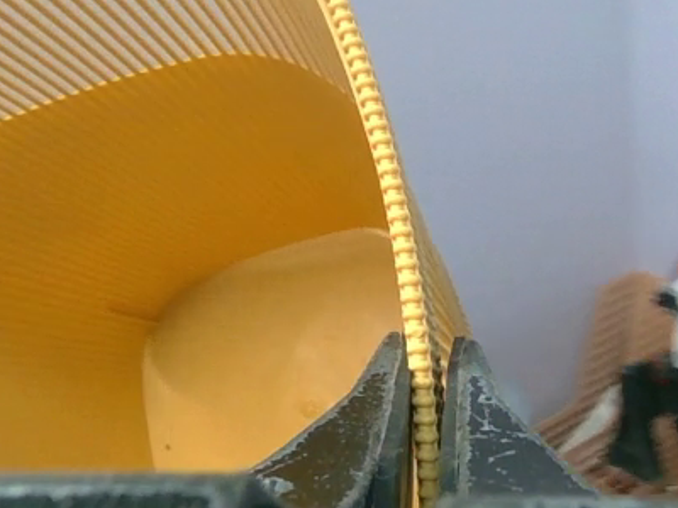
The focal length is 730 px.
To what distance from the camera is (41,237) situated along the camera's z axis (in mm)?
289

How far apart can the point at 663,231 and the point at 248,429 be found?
36.96 inches

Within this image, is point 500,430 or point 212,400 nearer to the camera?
point 500,430

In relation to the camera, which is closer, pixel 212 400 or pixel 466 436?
pixel 466 436

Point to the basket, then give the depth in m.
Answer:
(94, 273), 0.300 m

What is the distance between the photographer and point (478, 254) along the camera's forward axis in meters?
0.966

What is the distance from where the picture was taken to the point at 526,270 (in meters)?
1.016

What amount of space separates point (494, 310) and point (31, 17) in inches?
32.95

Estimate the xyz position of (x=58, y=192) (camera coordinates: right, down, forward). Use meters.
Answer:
(-0.098, -0.022, 0.283)

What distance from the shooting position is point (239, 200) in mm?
285

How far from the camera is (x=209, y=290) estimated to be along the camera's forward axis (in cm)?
30.5

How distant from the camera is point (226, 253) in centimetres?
30.1

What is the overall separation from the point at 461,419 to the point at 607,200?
1.040 meters

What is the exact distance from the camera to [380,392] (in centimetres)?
10.8

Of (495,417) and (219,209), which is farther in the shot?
(219,209)

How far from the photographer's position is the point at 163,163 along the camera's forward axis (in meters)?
0.277

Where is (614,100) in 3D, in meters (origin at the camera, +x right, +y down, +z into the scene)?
(0.396, -0.222, 1.005)

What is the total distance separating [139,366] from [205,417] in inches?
1.64
